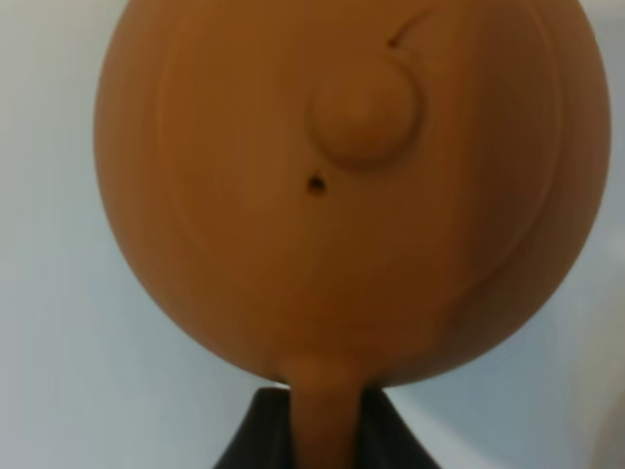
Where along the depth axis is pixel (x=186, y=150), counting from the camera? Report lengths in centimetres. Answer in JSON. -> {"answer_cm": 9.5}
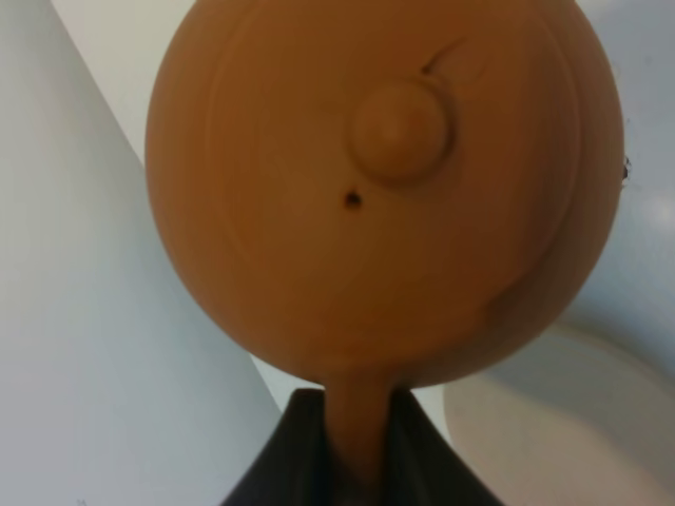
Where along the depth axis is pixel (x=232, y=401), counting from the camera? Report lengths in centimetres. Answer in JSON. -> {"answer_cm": 43.6}
